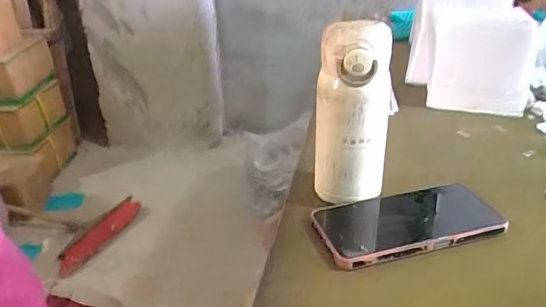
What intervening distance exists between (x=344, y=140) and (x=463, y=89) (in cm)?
31.0

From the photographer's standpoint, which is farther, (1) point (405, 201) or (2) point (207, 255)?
(2) point (207, 255)

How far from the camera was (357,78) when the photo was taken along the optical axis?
1.317 feet

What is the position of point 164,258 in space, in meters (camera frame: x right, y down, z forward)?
(-0.342, 0.331, 1.519)

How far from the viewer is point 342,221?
468 millimetres

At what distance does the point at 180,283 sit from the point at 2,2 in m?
1.308

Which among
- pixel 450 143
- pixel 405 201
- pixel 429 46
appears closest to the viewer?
pixel 405 201

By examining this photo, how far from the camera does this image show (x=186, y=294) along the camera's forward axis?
136.8cm

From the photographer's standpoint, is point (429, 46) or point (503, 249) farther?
point (429, 46)

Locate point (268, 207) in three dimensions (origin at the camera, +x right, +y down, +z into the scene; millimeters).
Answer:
(-14, 172, 1526)

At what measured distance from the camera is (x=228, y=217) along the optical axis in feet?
5.464

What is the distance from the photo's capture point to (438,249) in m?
0.413

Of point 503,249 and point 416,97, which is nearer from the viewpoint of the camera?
point 503,249

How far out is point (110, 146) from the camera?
2089 mm

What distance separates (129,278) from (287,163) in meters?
0.600

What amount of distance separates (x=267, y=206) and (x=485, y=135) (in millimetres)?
983

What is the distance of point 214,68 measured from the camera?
1973mm

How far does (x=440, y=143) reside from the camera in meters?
0.598

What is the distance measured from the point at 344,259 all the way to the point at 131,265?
1.210 meters

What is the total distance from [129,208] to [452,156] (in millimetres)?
1285

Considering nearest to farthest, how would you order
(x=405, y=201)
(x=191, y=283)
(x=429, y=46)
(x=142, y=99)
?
(x=405, y=201) < (x=429, y=46) < (x=191, y=283) < (x=142, y=99)

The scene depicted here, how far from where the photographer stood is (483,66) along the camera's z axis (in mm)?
641

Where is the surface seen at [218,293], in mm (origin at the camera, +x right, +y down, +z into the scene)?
(-152, 393, 1348)
